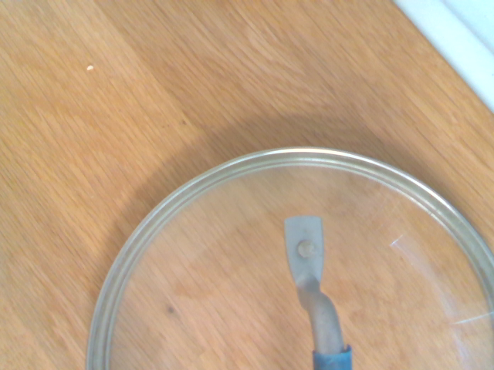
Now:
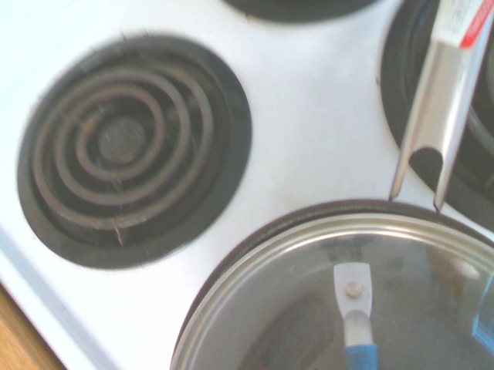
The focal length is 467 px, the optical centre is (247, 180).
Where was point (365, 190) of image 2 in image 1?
out of view
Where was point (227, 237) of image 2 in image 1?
out of view
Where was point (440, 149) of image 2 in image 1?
out of view
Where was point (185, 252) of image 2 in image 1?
out of view
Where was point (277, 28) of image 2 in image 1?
out of view
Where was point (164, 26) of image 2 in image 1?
out of view
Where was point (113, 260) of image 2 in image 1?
out of view
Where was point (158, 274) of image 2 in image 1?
out of view
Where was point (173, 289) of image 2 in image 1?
out of view
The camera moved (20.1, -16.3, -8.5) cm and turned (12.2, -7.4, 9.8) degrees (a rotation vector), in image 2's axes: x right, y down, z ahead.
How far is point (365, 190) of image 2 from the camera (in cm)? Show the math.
Match in image 1: out of view, so can't triangulate
Depth ≈ 30.1 cm
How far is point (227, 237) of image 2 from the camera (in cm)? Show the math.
Match in image 1: out of view, so can't triangulate
Depth ≈ 30.7 cm
